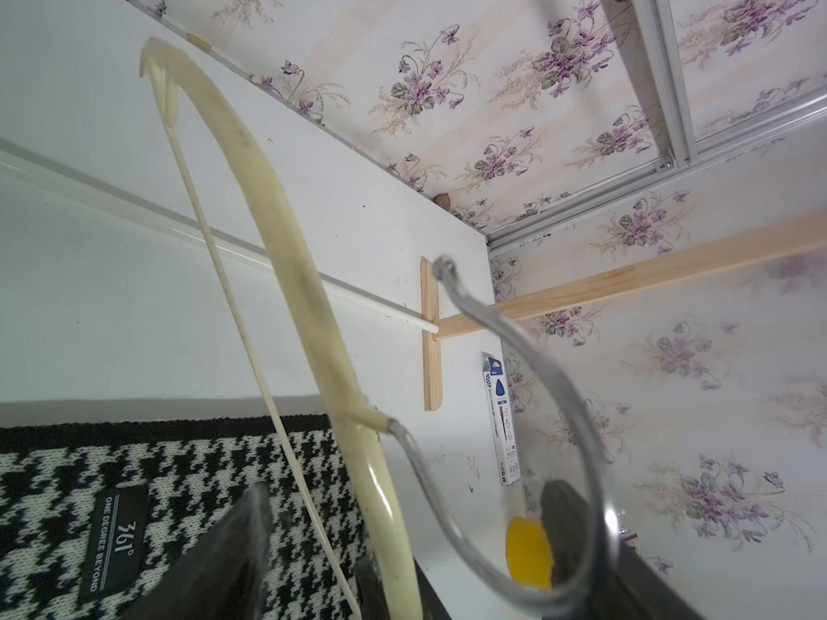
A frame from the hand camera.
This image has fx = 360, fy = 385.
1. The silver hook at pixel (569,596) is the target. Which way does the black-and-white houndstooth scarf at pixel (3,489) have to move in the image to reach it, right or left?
Right.
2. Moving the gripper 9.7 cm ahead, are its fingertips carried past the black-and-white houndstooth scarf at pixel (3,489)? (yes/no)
Yes.
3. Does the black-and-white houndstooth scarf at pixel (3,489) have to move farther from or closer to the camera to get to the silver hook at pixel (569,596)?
Closer.
